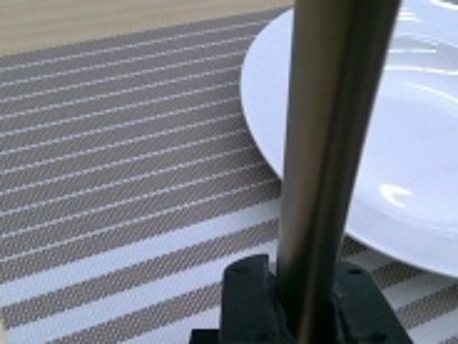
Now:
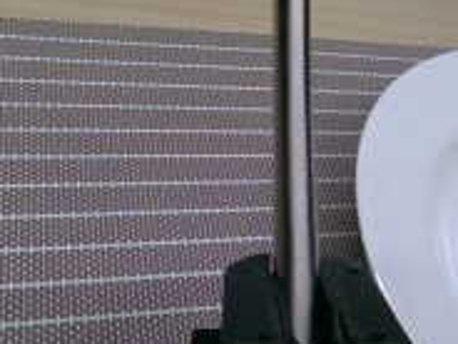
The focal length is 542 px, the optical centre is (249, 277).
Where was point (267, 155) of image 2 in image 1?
[187, 109]
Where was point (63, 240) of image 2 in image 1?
[71, 191]
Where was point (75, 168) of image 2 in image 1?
[63, 146]
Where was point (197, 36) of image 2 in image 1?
[117, 40]
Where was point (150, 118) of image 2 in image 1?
[102, 104]
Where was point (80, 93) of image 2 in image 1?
[50, 98]
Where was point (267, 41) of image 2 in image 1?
[167, 31]
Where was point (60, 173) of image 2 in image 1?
[55, 152]
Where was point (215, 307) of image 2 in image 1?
[179, 208]
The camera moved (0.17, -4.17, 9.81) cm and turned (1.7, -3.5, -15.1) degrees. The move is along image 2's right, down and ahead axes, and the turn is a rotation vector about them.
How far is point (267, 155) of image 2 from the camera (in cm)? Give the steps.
In image 1: (187, 109)
Lens distortion: small
With the camera's turn undone = (187, 109) rotated by (-1.7, 3.5, 15.1) degrees = (264, 121)
Parallax in y = 121 - 155 = -34 px
Pixels from centre = 121 - 277 = -156 px
Depth = (focal length × move down - pixels from centre × move ahead) / parallax = (542 × (-4.17) - (-156) × 9.81) / (-34) = (-2260.14 - (-1530.36)) / (-34) = -729.78 / (-34) = 21.5 cm
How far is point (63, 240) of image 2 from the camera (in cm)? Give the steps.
In image 1: (71, 191)
Lens distortion: small
With the camera's turn undone = (71, 191) rotated by (-1.7, 3.5, 15.1) degrees = (133, 170)
Parallax in x = 133 - 63 = 70 px
Pixels from centre = 133 - 249 = -116 px
Depth = (focal length × move right - pixels from centre × move ahead) / parallax = (542 × 0.17 - (-116) × 9.81) / 70 = (92.14 - (-1137.96)) / 70 = 1230.1 / 70 = 17.6 cm
